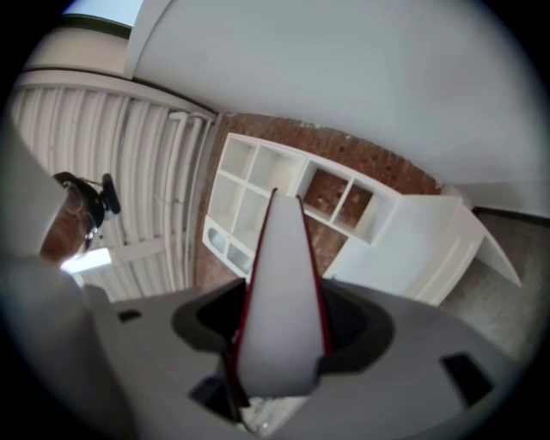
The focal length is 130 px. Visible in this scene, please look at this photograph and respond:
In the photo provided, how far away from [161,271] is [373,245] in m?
2.95

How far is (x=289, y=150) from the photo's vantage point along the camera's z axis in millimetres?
631

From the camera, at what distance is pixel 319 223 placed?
92.0 cm

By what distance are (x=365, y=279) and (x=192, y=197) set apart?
1889 millimetres

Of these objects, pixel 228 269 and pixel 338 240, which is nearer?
pixel 338 240

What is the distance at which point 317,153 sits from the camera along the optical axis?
2.762ft

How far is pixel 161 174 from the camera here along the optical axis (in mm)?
1251

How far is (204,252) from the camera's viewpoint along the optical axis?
5.567 feet

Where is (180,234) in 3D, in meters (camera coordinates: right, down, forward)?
(-1.284, 0.189, 1.477)

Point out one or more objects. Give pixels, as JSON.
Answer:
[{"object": "white shelf", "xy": [284, 190]}]

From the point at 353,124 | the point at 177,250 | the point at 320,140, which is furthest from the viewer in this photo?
the point at 177,250

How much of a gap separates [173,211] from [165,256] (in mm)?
968

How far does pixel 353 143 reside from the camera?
0.72 m

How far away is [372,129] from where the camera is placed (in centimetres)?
53.5

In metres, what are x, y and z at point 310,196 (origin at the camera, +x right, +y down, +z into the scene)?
(0.245, -0.173, 0.918)

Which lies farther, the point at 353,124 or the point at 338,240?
the point at 338,240

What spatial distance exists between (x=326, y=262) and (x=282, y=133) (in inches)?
42.87

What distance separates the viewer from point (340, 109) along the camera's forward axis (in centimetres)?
51.6
